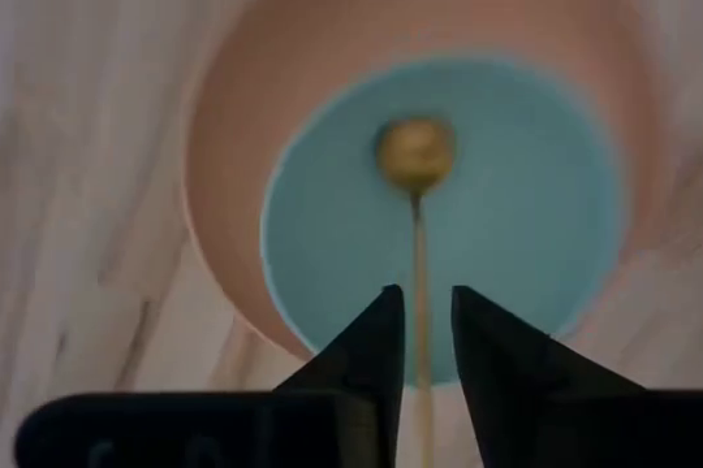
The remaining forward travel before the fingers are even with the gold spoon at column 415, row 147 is 10.0 cm.
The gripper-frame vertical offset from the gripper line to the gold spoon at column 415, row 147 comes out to 2.8 cm up.
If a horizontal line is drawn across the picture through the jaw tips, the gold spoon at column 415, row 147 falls above it.
